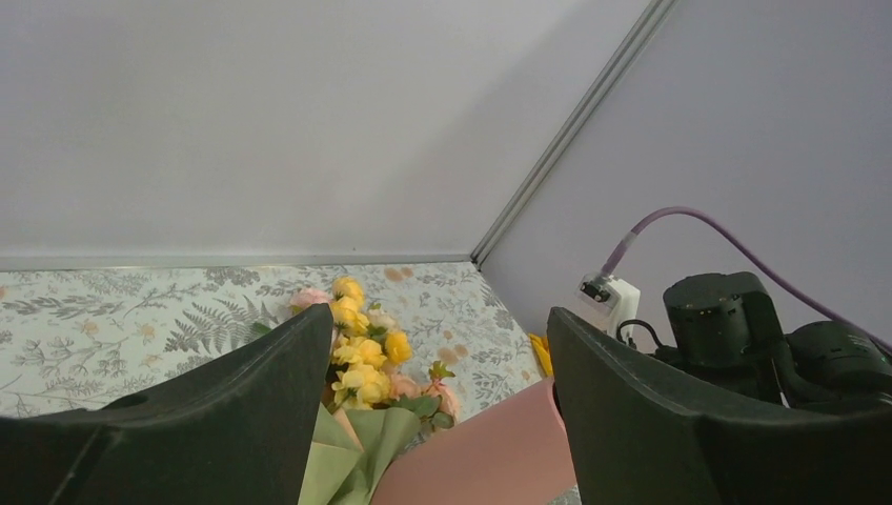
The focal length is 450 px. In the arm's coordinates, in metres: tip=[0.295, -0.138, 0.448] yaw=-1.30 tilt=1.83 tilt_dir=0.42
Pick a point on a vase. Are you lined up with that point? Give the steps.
Vase: at (497, 460)
Where the gripper would land if it went straight down: below the image
Gap right in the image ≈ 0.182 m
Gap up in the image ≈ 0.134 m
Image right, in the arm's axes = (cos(yaw), sin(yaw)) = (cos(-1.30), sin(-1.30)) = (0.267, -0.964)
Image up, in the arm's axes = (-sin(yaw), cos(yaw)) = (0.964, 0.267)
Move = gap right · image right + gap up · image up = 0.182 · (0.267, -0.964) + 0.134 · (0.964, 0.267) = (0.178, -0.140) m
Target = tip + move = (0.295, -0.138) + (0.178, -0.140) = (0.473, -0.278) m
Length of the move = √(0.178² + (-0.140)²) = 0.226 m
Lined up (within 0.02 m)? 0.226 ≥ 0.02, so no
